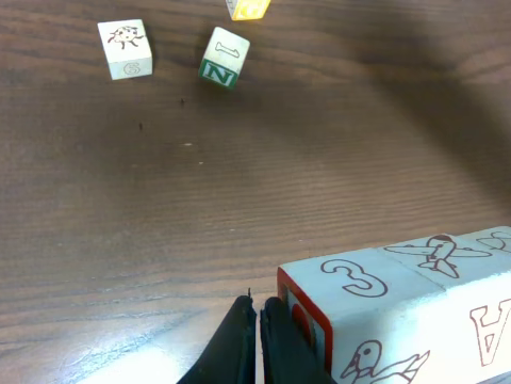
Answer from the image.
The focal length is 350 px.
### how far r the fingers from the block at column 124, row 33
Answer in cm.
22.7

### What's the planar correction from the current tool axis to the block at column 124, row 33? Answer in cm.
left: 9.6 and up: 6.6

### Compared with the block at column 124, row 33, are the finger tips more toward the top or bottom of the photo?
bottom

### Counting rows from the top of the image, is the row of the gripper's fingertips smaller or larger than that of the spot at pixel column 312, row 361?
smaller

